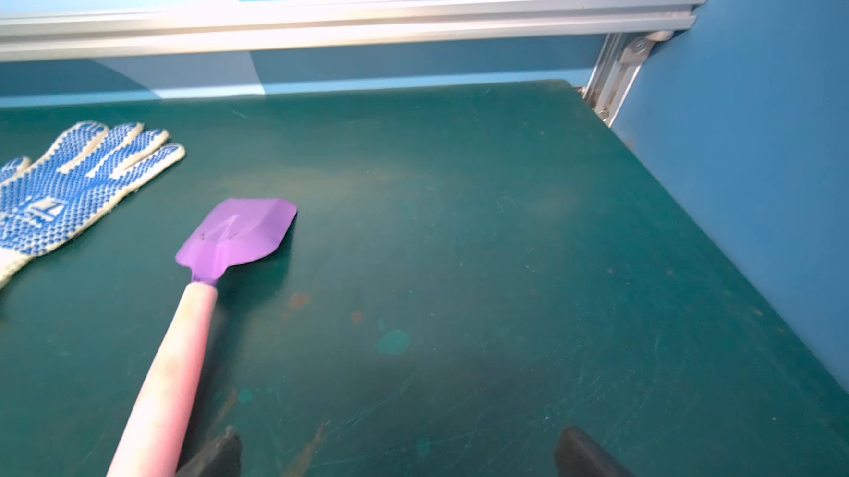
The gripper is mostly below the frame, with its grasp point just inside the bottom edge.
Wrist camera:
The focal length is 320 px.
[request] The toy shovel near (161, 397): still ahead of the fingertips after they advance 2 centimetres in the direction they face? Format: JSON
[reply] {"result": true}
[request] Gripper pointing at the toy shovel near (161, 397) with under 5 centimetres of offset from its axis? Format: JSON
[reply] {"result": false}
